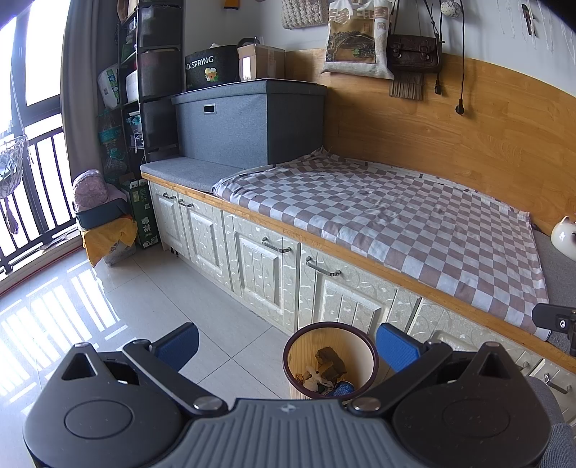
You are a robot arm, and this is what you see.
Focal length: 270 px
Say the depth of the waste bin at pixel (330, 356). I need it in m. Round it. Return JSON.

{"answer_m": 0.78}

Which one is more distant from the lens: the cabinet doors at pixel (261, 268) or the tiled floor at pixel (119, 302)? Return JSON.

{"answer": "tiled floor"}

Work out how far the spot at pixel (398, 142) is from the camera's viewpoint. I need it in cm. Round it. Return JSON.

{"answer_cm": 93}

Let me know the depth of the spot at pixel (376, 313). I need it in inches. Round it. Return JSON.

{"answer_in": 26}

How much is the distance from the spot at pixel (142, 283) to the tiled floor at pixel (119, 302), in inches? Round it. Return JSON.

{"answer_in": 7}

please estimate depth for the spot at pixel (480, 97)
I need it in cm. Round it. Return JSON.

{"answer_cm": 62}

